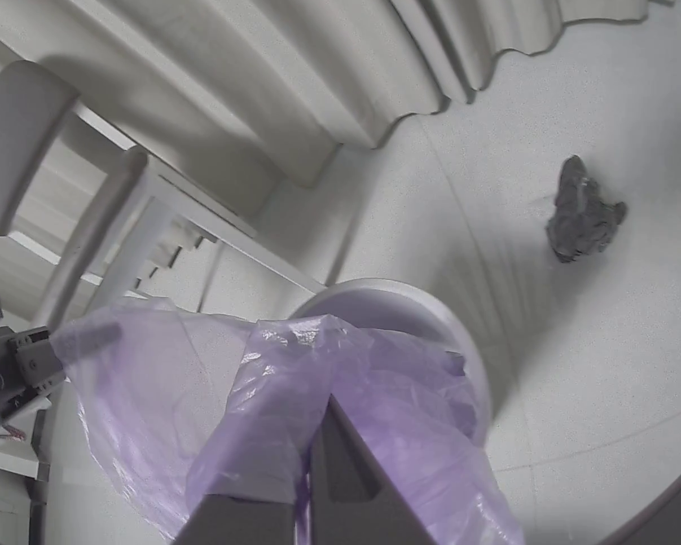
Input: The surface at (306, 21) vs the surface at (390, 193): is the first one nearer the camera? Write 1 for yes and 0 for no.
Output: 1
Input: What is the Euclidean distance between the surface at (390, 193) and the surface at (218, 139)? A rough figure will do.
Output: Around 476 mm.
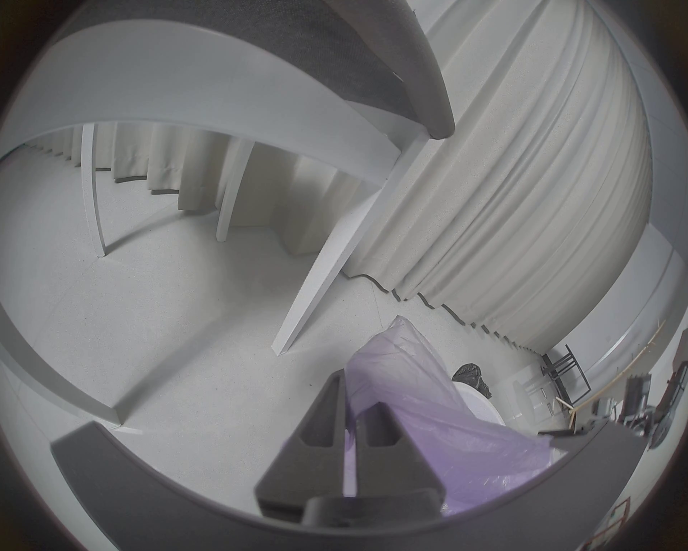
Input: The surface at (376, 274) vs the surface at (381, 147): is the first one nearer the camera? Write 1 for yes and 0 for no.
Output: 0
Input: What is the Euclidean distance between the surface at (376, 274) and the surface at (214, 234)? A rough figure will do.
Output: Around 573 mm.
